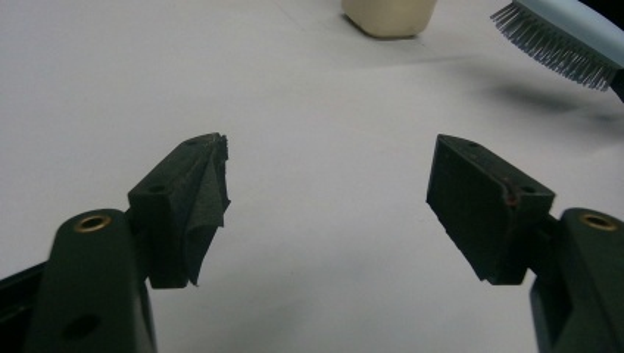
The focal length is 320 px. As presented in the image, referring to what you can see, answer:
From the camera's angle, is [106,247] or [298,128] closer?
[106,247]

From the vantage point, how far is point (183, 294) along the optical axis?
12.8 cm

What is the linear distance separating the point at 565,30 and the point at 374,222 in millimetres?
224

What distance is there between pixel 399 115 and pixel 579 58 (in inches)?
6.05

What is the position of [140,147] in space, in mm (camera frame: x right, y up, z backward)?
(-97, 16, -179)

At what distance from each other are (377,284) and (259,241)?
5.8 cm

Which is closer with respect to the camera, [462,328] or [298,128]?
[462,328]

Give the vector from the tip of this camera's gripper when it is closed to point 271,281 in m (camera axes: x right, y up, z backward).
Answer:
(-0.022, -0.050, -0.030)

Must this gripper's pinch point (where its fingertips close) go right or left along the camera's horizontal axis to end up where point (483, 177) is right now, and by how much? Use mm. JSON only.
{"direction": "right", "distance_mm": 40}

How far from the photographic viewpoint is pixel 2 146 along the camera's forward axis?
16.5 cm

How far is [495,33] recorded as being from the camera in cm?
41.0

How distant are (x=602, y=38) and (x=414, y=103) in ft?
0.468

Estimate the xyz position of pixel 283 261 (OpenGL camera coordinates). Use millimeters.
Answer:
(-13, -38, -146)

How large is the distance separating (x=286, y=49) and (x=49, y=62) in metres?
0.177

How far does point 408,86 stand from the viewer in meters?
0.278

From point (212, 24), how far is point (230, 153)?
180 millimetres

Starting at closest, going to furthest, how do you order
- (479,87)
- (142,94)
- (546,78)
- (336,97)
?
(142,94) → (336,97) → (479,87) → (546,78)

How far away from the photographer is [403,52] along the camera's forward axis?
1.064 feet

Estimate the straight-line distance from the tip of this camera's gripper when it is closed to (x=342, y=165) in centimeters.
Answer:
8.9

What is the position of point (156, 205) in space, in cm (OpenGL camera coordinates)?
(-3.5, -0.6, -7.1)

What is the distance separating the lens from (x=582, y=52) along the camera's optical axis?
250 mm

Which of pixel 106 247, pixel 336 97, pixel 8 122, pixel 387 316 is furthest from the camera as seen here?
pixel 336 97

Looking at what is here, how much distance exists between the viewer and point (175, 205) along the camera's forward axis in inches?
2.88

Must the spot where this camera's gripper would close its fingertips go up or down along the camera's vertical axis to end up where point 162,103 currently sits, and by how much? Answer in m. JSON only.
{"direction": "up", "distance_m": 0.043}

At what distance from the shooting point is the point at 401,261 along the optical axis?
0.155m

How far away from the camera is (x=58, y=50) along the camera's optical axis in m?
0.231
